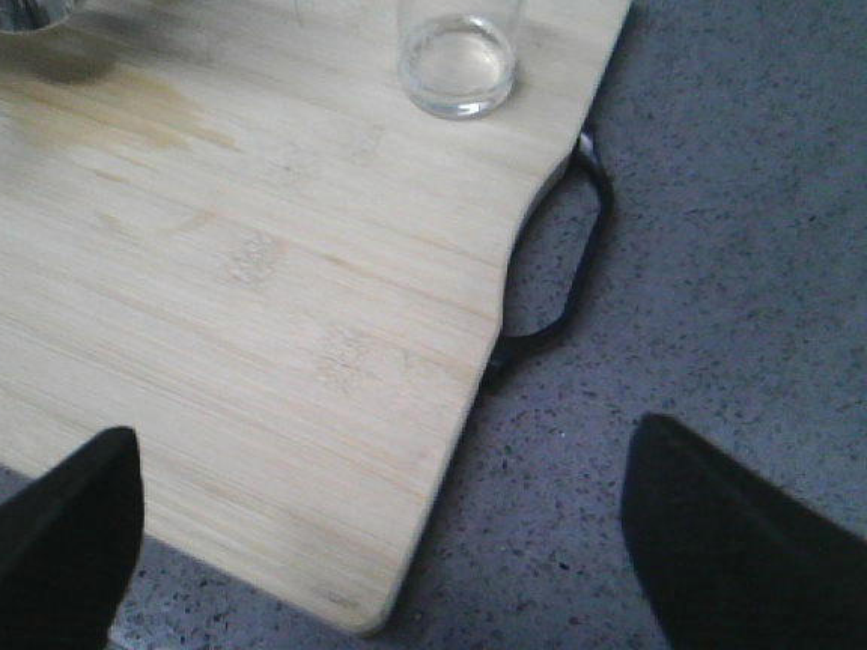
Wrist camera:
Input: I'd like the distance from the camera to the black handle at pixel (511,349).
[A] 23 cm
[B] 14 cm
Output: [A] 23 cm
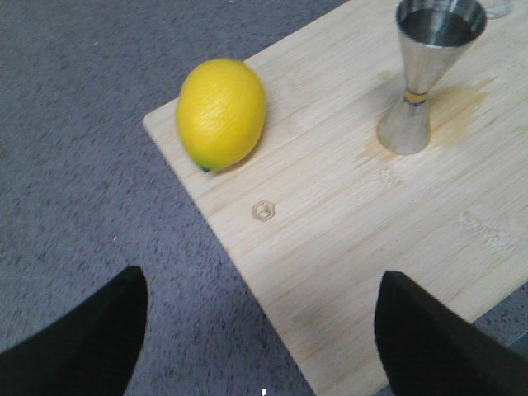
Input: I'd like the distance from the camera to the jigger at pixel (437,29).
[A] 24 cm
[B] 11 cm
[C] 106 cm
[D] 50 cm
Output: [A] 24 cm
